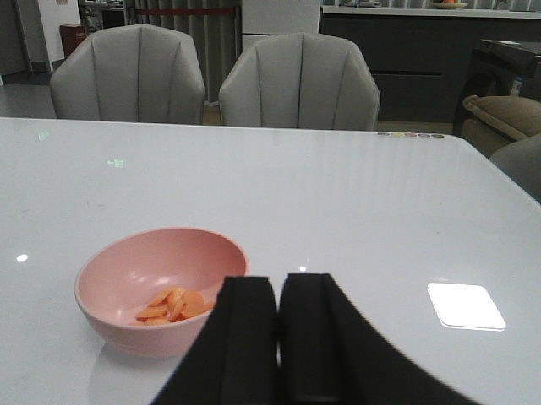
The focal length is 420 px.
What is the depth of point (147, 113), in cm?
137.8
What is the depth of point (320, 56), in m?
1.26
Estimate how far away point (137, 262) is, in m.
0.39
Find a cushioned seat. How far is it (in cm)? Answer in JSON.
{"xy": [133, 73], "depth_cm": 135.4}
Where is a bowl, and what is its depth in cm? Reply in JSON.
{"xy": [127, 273], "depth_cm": 38.4}
